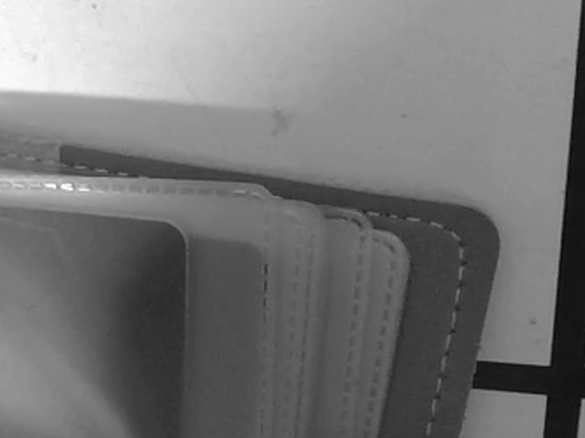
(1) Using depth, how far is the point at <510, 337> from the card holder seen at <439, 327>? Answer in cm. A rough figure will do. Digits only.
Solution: 1
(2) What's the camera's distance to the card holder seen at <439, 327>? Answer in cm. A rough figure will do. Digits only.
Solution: 9
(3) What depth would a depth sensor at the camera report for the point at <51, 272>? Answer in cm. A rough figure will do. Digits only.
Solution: 9
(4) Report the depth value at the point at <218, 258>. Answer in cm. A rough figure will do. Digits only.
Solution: 8
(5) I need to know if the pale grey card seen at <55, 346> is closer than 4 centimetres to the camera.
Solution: Nope.
